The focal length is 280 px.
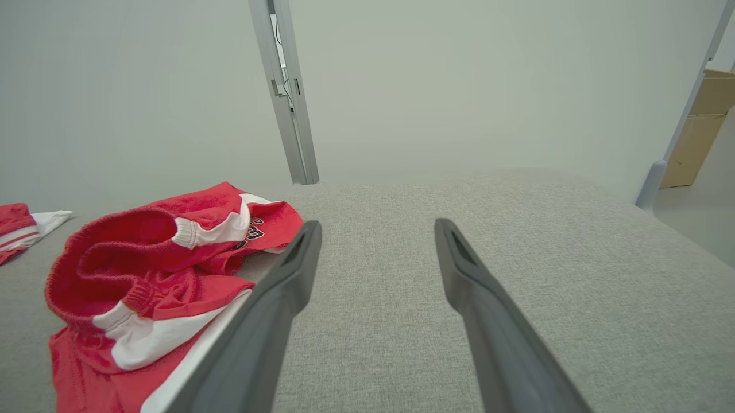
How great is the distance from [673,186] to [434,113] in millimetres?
1244

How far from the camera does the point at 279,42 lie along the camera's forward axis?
2.024 feet

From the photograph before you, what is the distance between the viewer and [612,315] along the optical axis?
0.705 ft

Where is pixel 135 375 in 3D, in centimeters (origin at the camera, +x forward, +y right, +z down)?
(17.8, -15.2, 11.2)

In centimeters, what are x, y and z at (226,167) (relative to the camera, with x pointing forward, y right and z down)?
(75.4, -37.6, -10.0)

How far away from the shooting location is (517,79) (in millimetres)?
659

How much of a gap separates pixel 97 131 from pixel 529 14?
42.12 inches

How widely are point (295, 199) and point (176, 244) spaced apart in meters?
0.197

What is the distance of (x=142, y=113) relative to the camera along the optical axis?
2.235 feet

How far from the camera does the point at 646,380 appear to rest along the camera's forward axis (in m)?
0.174

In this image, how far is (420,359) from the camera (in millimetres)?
196

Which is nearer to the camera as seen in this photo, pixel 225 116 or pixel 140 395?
pixel 140 395

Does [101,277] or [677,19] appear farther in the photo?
[677,19]

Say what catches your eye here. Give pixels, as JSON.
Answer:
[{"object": "cardboard box", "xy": [697, 129]}]

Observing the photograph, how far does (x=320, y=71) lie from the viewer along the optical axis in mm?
645

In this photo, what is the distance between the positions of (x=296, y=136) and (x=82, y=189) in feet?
2.127

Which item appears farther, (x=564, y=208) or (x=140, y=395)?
(x=564, y=208)

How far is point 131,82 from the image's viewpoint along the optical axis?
64.6 centimetres
